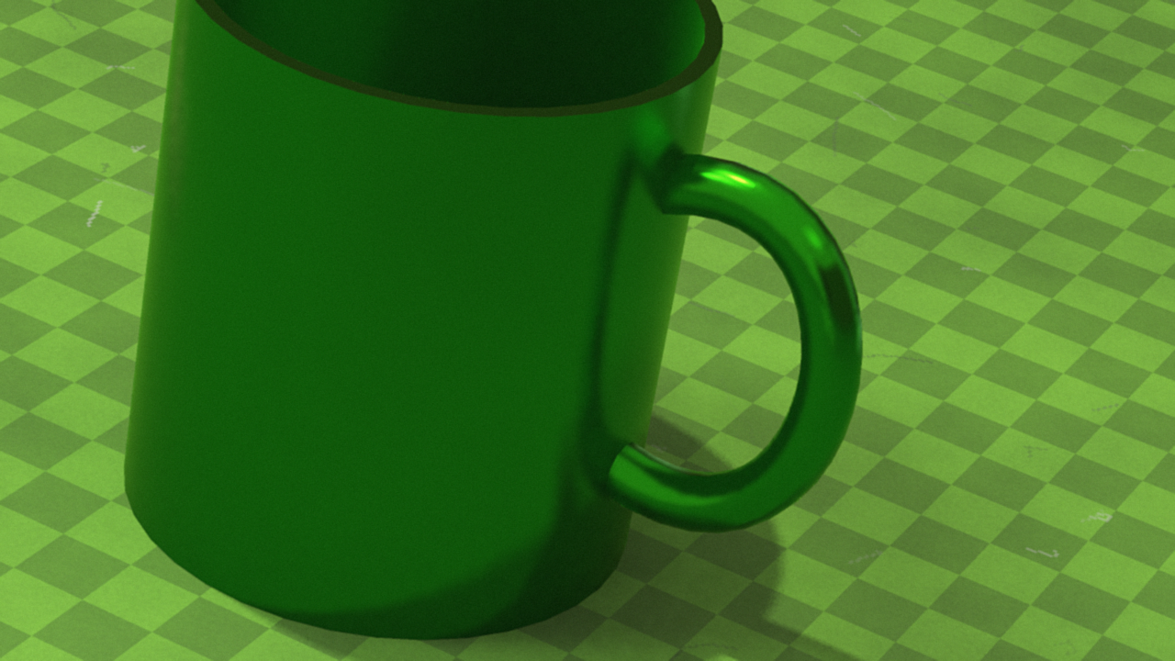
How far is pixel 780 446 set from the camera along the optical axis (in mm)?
587

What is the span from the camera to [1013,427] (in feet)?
2.264

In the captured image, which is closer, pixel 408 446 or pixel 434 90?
pixel 408 446

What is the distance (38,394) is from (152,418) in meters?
0.048

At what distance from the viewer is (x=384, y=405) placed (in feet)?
1.887

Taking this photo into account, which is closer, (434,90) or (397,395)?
(397,395)

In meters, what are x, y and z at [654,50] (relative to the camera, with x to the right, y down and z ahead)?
(0.011, -0.047, 0.616)

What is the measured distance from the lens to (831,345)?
57.5cm

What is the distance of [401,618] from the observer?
0.595 m

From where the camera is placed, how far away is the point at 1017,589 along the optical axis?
0.640 metres

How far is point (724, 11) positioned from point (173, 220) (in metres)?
0.274

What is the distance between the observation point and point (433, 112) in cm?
55.0

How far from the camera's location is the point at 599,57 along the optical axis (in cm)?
62.7

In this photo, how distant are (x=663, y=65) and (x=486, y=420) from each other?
0.074m

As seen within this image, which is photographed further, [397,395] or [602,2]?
[602,2]

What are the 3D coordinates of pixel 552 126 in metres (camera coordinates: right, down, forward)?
(-0.005, -0.031, 0.555)

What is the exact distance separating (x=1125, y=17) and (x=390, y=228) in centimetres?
35.3

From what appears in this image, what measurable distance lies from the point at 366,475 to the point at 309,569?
0.069ft

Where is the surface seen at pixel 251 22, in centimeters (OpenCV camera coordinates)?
(-5.7, -5.2, 61.8)

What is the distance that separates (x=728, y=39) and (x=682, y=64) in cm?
22.0

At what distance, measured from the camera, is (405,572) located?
1.937 ft
